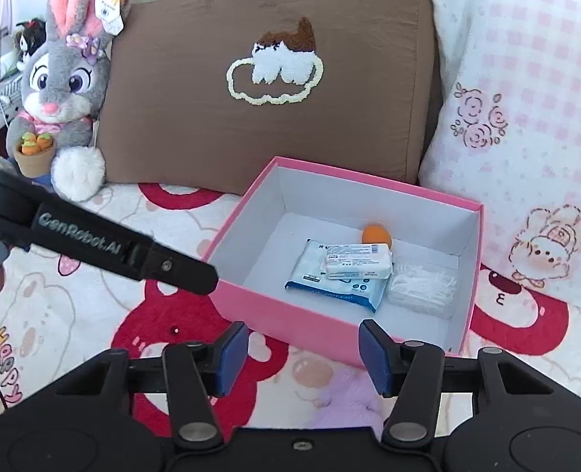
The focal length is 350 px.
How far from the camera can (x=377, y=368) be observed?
0.328ft

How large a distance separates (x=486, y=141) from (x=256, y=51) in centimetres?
31.6

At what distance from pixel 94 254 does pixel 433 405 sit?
11.8 cm

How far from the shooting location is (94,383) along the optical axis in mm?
73

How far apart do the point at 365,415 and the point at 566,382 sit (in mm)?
269

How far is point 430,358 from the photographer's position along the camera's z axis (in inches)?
3.23

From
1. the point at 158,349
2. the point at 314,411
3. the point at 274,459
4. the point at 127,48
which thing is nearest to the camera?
the point at 274,459

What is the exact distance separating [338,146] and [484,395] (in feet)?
1.34

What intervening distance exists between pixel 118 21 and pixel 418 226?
2.102 feet

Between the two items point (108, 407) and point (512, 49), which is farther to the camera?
point (512, 49)

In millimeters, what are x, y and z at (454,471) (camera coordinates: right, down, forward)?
(25, 36, 42)

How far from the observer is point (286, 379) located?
1.281ft

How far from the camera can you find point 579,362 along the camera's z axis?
12.87 inches

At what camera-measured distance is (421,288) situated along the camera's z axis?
1.359 ft

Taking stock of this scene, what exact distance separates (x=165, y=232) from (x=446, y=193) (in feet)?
1.41

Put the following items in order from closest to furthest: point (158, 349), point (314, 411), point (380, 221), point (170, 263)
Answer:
1. point (170, 263)
2. point (314, 411)
3. point (158, 349)
4. point (380, 221)

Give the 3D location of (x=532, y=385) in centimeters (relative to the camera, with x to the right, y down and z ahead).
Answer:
(5.7, 3.5, 6.4)

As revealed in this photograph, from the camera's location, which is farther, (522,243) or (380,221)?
(380,221)

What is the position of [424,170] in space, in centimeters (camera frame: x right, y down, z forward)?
(18.2, -9.1, 45.4)

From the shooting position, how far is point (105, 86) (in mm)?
610

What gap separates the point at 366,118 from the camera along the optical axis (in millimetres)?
411

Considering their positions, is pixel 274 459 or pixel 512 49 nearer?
pixel 274 459

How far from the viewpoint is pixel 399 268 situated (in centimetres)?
44.3
